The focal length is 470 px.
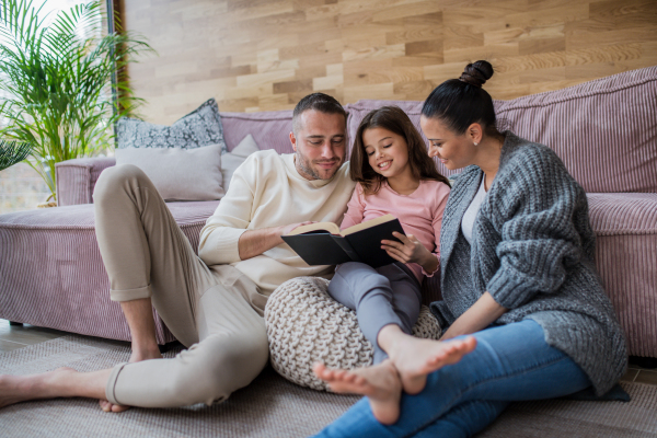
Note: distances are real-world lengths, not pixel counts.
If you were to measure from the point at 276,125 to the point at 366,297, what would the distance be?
60.5 inches

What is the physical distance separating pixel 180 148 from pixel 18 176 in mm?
1550

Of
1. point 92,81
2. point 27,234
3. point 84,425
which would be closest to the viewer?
point 84,425

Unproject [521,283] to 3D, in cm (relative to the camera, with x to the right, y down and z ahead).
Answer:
(41, 14, 100)

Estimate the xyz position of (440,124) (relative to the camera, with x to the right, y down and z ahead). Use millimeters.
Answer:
(278, -235, 1154)

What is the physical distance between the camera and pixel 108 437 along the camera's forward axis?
1024mm

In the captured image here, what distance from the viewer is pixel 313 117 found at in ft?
4.85

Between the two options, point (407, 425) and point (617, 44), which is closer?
point (407, 425)

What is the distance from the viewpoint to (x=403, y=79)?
8.46 ft

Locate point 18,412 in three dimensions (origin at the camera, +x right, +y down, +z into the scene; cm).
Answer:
(-77, 48, 116)

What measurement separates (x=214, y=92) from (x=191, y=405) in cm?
247

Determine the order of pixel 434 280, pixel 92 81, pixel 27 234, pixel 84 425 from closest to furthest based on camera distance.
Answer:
1. pixel 84 425
2. pixel 434 280
3. pixel 27 234
4. pixel 92 81

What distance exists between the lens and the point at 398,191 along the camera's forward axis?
1527 millimetres

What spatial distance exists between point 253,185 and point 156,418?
75 cm

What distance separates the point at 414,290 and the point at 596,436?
532mm

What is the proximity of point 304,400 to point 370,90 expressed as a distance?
1928 millimetres

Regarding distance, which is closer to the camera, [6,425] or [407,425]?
[407,425]

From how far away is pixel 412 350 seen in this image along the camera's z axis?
0.83 metres

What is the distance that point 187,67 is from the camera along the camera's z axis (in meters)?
3.25

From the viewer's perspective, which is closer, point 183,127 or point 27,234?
point 27,234

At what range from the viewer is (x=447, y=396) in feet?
2.78

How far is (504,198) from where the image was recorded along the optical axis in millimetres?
1063

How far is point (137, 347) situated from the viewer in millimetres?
1244
